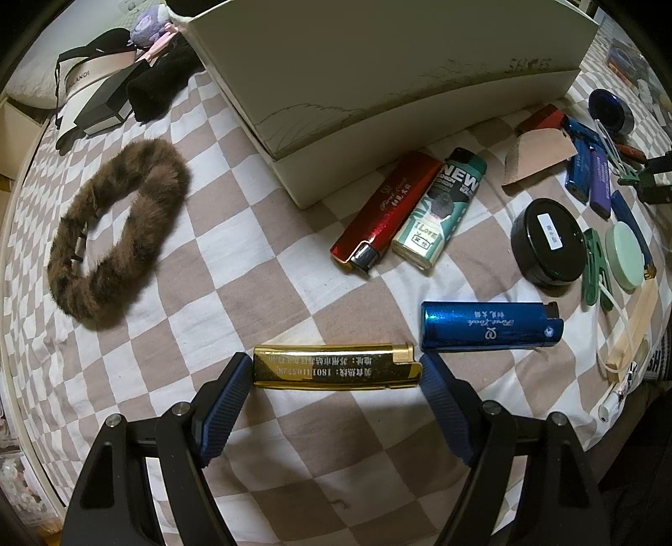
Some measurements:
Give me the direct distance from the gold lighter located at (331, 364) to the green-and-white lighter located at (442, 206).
Roughly 9.3 centimetres.
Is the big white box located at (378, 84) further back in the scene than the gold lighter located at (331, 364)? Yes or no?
No.
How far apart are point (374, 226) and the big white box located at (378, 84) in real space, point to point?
The distance is about 6.6 centimetres.
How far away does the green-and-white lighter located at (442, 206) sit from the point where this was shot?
11.6 centimetres, roughly.
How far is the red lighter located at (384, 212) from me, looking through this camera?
About 12.0 centimetres from the camera.
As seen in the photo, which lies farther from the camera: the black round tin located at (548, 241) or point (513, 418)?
I'd go with the black round tin located at (548, 241).
